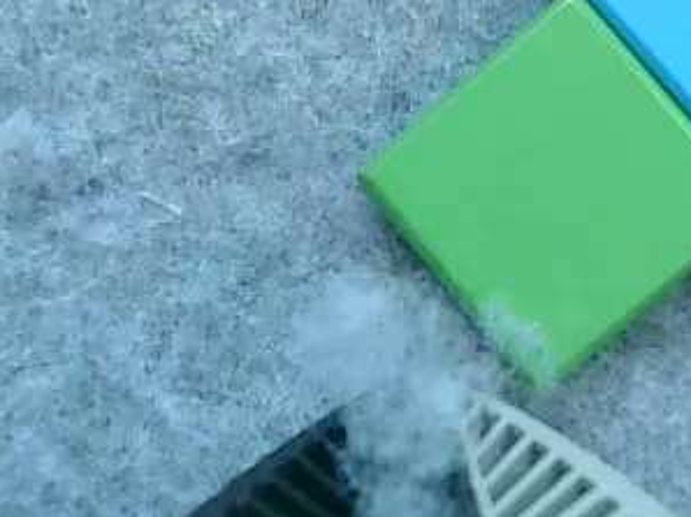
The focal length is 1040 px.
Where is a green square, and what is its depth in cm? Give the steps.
Position in the image: (557, 188)
Edge pixels: (448, 285), (669, 98)
Span in the image = sqrt((669 - 448)^2 + (285 - 98)^2) = 289 px
Real span: about 3.4 cm
Distance = focal length * real span / span in the image = 1040 * 3.4 / 289 = 12.2 cm
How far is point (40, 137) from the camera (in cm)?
13.6
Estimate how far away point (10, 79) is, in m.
0.137
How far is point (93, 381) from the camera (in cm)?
13.4
